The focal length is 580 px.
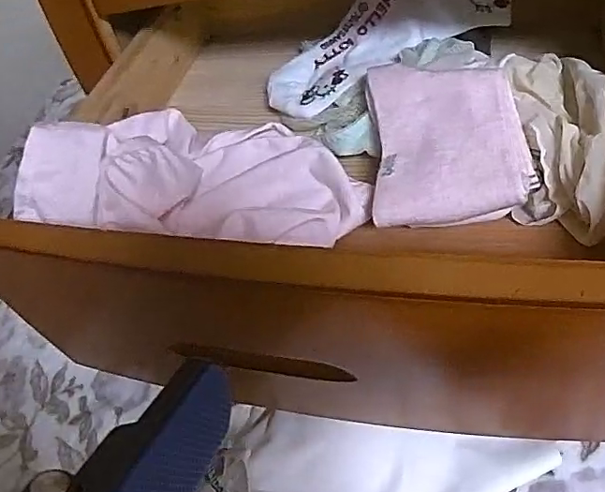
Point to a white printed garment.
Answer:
[379, 50]

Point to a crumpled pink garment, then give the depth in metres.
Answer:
(192, 179), 0.356 metres

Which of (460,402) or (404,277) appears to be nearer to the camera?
(404,277)

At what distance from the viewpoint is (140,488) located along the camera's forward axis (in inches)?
3.43

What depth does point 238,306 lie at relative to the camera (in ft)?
0.736

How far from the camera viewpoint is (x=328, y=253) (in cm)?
20.0

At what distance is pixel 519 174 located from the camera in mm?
266

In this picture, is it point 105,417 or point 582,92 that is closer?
point 582,92

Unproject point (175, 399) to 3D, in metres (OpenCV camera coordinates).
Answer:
(-0.025, 0.029, 0.105)

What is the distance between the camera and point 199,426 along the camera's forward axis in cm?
10.9

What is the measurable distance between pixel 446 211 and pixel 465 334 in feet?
0.335

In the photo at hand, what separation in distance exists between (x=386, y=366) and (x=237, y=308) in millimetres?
65

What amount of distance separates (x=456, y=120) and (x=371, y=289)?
14.2 cm

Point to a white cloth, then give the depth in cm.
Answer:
(397, 488), 31.9 cm

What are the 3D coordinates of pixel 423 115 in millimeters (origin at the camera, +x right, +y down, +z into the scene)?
(65, -71, 303)

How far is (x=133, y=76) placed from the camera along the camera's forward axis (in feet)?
1.347

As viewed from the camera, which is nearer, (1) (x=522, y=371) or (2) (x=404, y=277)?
(2) (x=404, y=277)

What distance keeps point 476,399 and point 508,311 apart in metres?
0.084

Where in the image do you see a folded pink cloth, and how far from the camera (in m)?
(443, 143), 0.290 m

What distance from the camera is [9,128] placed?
1.274 m

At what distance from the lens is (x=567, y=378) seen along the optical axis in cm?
20.3
